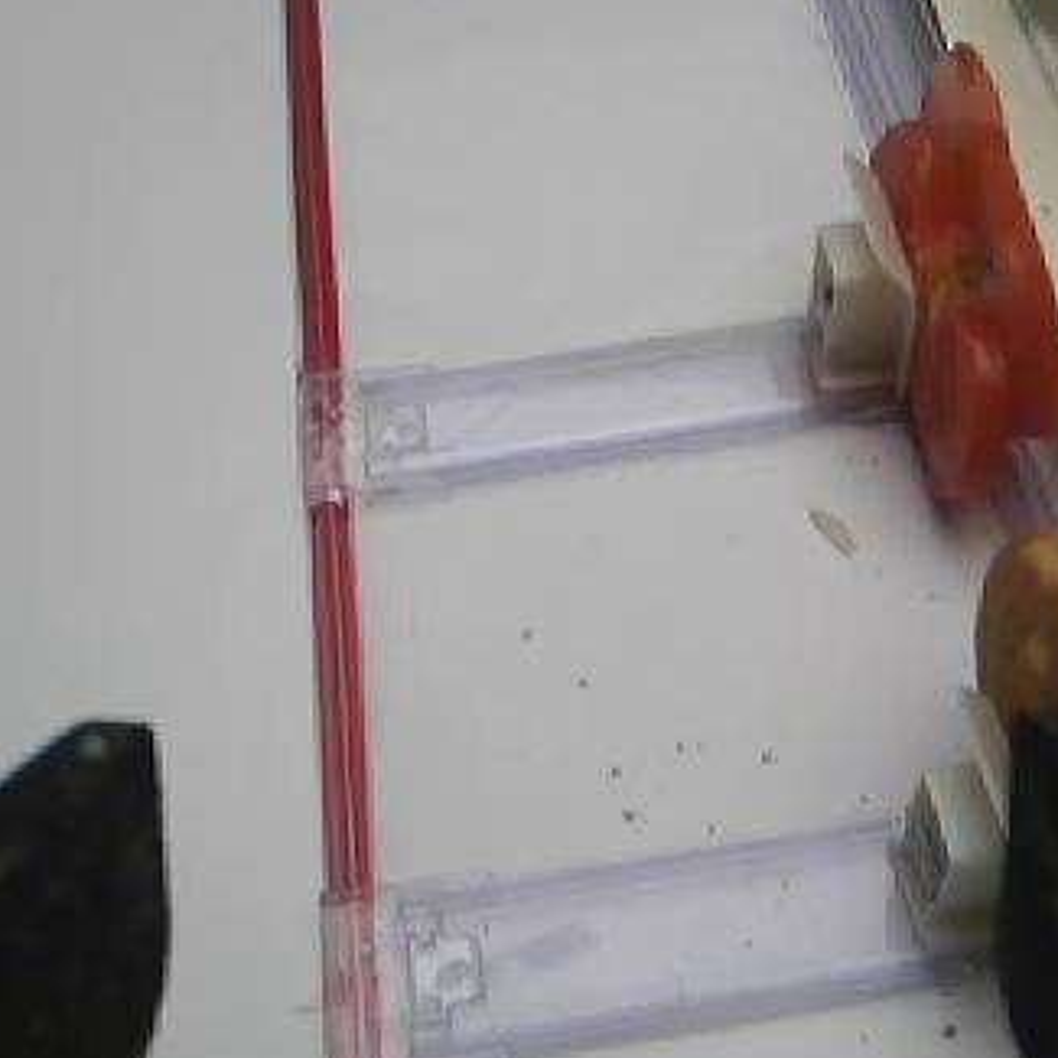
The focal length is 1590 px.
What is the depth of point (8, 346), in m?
0.438
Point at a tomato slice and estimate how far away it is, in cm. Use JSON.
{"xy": [965, 369], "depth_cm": 34.9}
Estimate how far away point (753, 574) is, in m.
0.382
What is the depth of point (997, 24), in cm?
47.9
